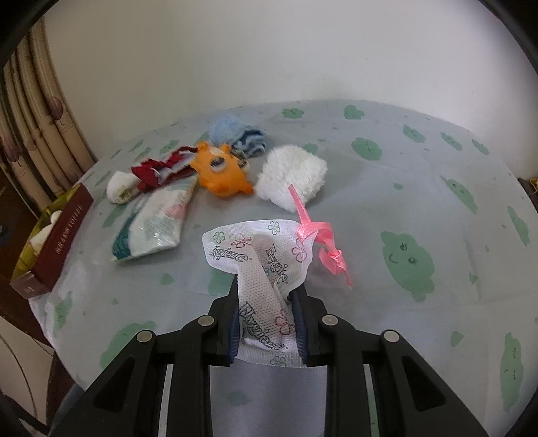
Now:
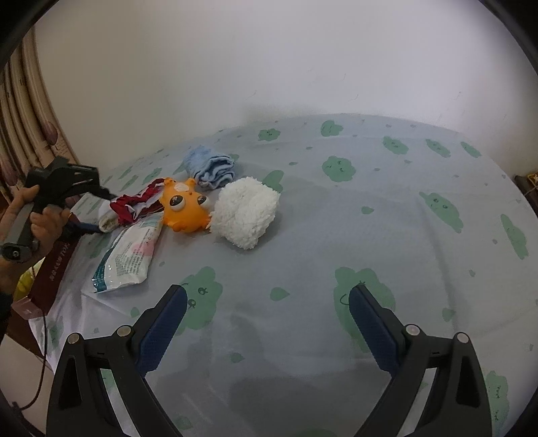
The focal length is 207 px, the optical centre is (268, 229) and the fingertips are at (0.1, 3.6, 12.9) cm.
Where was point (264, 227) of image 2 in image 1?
[315, 190]
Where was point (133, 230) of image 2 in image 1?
[160, 194]
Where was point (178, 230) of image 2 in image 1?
[218, 192]
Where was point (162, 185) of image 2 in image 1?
[187, 152]
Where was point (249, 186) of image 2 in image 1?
[297, 152]
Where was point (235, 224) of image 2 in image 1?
[285, 185]
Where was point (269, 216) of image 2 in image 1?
[321, 180]
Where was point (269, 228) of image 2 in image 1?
[318, 192]
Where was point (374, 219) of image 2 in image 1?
[405, 194]
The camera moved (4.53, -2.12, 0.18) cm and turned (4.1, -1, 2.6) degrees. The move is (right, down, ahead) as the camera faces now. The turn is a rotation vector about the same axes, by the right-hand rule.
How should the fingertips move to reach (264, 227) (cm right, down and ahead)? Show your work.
In image 1: (315, 190)
Lens distortion: small
Without the rotation = (315, 190) rotated by (-4.1, 1, -2.6) degrees = (317, 203)
Parallax in x = 317 - 264 = 53 px
Pixels from centre = 317 - 268 = 49 px
Depth = (focal length * move right - pixels from centre * move ahead) / parallax = (207 * 4.53 - 49 * 0.18) / 53 = (937.71 - 8.82) / 53 = 928.89 / 53 = 17.5 cm
Right of the camera = (x - centre x) * depth / focal length = (264 - 268) * 17.5 / 207 = -0.3 cm
Down from the camera = (y - centre y) * depth / focal length = (227 - 229) * 17.5 / 207 = -0.2 cm
From the fingertips = (right, down, depth) - fingertips = (-0.3, -0.2, 17.5) - (0.1, 3.6, 12.9) = (-0.4, -3.8, 4.6) cm
Is that point where the fingertips would close? no
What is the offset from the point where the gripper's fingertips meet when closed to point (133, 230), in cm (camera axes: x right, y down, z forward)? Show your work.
In image 1: (160, 194)
Lens distortion: too large to triangulate
Depth ~ 21.8 cm
Right of the camera ~ -16.7 cm
Down from the camera ~ 0.2 cm
From the fingertips = (right, down, depth) - fingertips = (-16.7, 0.2, 21.8) - (0.1, 3.6, 12.9) = (-16.8, -3.4, 8.9) cm
Is that point where the fingertips would close? no
